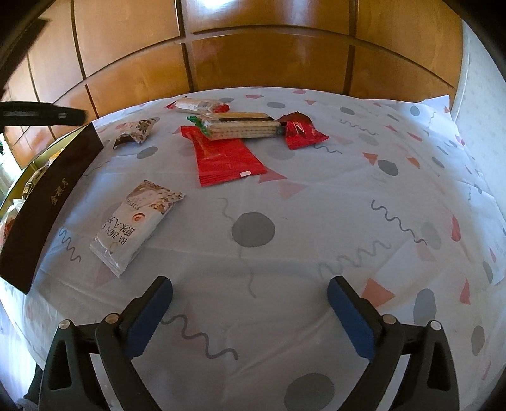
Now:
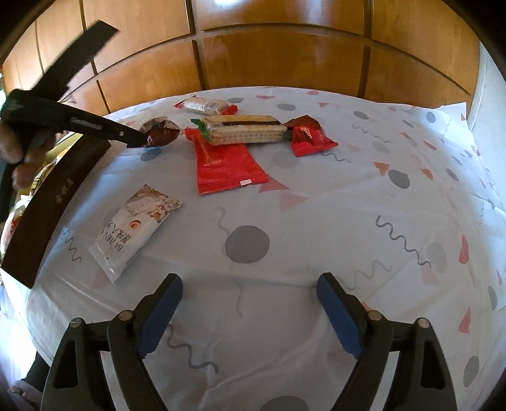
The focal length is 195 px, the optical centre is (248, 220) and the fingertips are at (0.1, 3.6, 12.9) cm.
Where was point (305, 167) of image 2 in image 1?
[300, 158]
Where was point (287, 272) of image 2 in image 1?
[295, 253]
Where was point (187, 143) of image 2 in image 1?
[182, 141]
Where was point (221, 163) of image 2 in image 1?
[220, 156]
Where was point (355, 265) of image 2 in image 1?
[357, 245]
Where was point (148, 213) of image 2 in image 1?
[151, 206]
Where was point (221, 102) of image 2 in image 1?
[213, 102]
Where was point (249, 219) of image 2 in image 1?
[252, 206]
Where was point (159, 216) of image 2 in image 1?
[163, 208]
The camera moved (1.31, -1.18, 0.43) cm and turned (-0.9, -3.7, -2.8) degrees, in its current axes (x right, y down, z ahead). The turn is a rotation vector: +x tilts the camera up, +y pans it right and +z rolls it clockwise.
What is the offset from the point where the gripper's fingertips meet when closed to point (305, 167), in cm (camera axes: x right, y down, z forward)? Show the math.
Match in image 1: (300, 158)
Lens distortion: small
With the camera's turn undone = (300, 158) rotated by (0.9, 3.7, 2.8) degrees = (317, 156)
Shift in x = 317 - 305 = 12 px
Pixels from centre = 317 - 248 = 69 px
Depth = (focal length * move right - pixels from centre * move ahead) / shift = (195 * 1.31 - 69 * 0.43) / 12 = (255.45 - 29.67) / 12 = 225.78 / 12 = 18.8 cm
Right of the camera ~ 5.8 cm
Down from the camera ~ -5.5 cm
Offset = (right, down, depth) - fingertips = (5.8, -5.5, 18.8) - (0.1, 3.6, 12.9) = (5.7, -9.1, 5.9) cm
Is that point where the fingertips would close? no
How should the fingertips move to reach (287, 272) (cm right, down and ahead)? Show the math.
Match in image 1: (295, 253)
Lens distortion: small
With the camera's turn undone = (295, 253) rotated by (0.9, 3.7, 2.8) degrees = (307, 253)
Shift in x = 307 - 287 = 20 px
Pixels from centre = 307 - 248 = 59 px
Depth = (focal length * move right - pixels from centre * move ahead) / shift = (195 * 1.31 - 59 * 0.43) / 20 = (255.45 - 25.37) / 20 = 230.08 / 20 = 11.5 cm
Right of the camera ~ 2.4 cm
Down from the camera ~ 3.2 cm
Offset = (right, down, depth) - fingertips = (2.4, 3.2, 11.5) - (0.1, 3.6, 12.9) = (2.3, -0.4, -1.4) cm
Is that point where the fingertips would close? maybe
